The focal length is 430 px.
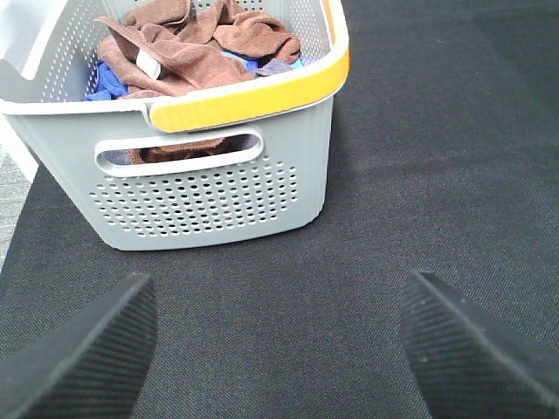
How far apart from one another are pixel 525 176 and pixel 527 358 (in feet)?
1.461

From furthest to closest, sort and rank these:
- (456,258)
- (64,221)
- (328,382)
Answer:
(64,221) → (456,258) → (328,382)

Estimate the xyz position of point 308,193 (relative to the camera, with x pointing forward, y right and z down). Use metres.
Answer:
(0.395, 0.028, 0.003)

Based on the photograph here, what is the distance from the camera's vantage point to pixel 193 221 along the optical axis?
1.270 feet

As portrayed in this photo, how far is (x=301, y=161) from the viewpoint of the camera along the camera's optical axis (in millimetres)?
356

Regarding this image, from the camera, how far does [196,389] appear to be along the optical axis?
34.4cm

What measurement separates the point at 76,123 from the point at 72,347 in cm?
23.7

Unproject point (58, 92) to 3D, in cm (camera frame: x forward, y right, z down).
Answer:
(41.1, -20.7, -9.2)

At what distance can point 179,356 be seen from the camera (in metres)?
0.361

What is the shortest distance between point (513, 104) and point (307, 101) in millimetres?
367

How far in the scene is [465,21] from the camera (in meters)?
0.667

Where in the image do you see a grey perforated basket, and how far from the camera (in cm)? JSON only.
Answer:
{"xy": [210, 192], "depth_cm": 36.2}

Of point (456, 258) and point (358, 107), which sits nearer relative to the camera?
point (456, 258)

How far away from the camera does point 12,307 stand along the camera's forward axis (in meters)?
0.400

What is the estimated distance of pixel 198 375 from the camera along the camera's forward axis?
35.1 cm

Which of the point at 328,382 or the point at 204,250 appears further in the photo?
the point at 204,250

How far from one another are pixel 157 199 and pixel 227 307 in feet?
0.379

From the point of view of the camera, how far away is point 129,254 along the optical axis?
1.409 feet

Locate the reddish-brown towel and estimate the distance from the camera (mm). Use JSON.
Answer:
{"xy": [196, 48], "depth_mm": 438}
